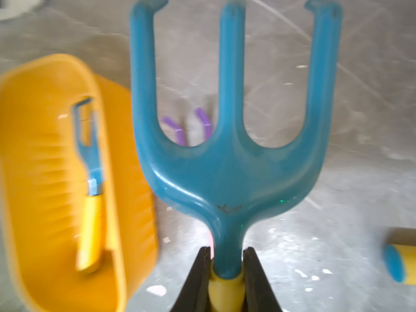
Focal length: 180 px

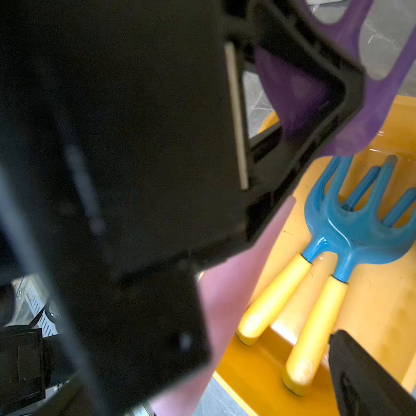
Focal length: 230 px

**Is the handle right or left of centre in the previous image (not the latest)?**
Left.

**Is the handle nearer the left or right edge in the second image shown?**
Right.

